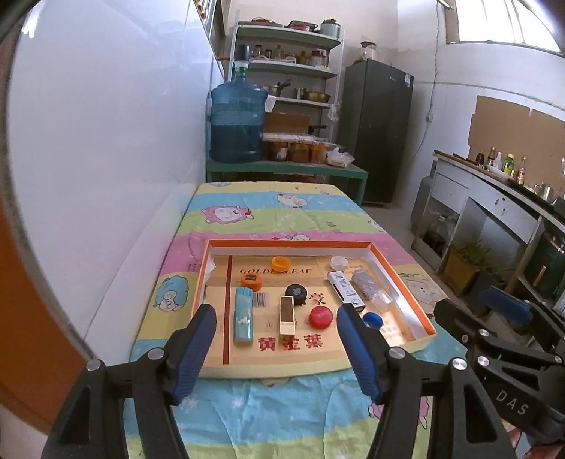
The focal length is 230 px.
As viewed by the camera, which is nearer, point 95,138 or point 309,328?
point 95,138

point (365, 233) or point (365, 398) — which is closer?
point (365, 398)

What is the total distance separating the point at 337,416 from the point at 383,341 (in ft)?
0.528

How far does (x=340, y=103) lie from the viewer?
6.362ft

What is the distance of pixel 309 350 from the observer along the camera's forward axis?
237 mm

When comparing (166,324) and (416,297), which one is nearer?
(166,324)

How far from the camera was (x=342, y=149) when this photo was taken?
1.201m

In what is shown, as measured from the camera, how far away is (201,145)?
0.812 metres

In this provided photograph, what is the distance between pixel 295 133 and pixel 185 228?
0.858 meters

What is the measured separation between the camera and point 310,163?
112.6cm

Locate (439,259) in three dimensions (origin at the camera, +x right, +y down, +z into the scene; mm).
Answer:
(1047, 181, 1268)

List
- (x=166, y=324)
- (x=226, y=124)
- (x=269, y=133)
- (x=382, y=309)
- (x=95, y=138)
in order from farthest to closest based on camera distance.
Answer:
(x=269, y=133)
(x=226, y=124)
(x=382, y=309)
(x=166, y=324)
(x=95, y=138)

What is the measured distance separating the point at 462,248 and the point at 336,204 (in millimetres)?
1073

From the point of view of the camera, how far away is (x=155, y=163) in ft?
1.102

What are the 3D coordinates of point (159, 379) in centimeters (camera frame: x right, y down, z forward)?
(-4.1, 4.9, 5.7)

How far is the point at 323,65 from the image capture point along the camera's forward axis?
1881 millimetres

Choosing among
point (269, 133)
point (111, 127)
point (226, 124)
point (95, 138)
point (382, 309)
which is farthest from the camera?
point (269, 133)

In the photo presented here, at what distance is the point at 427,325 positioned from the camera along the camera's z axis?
243 mm

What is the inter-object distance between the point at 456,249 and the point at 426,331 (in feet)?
4.083

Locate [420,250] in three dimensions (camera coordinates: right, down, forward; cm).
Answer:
(100.3, 13.7, 145.2)

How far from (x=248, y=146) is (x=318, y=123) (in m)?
1.490

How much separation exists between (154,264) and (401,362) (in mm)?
363

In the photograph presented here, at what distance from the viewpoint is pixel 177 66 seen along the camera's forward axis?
36.8 centimetres
